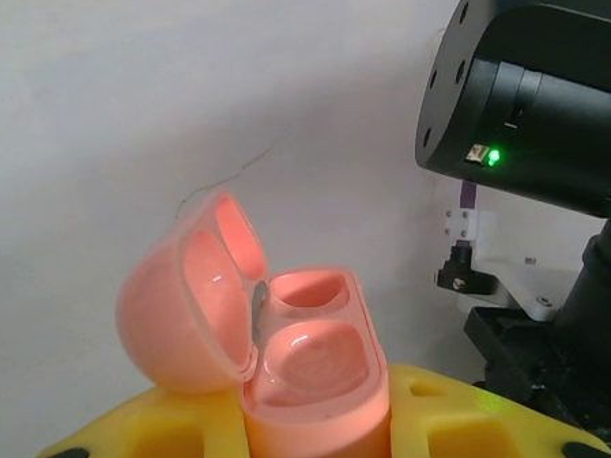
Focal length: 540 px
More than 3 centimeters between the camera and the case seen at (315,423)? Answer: yep
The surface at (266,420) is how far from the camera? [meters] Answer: about 0.069 meters
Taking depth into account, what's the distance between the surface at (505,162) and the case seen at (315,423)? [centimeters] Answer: about 9.9 centimeters
